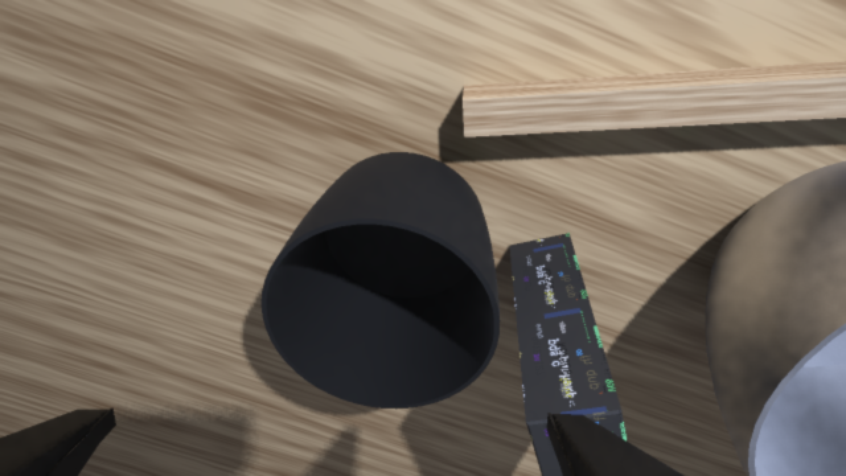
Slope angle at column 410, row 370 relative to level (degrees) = 88°
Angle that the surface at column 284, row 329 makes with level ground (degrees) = 89°
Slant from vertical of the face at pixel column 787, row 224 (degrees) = 14°
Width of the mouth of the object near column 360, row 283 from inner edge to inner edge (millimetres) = 92 mm
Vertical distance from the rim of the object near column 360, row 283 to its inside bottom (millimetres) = 74 mm
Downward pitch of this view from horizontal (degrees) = 59°
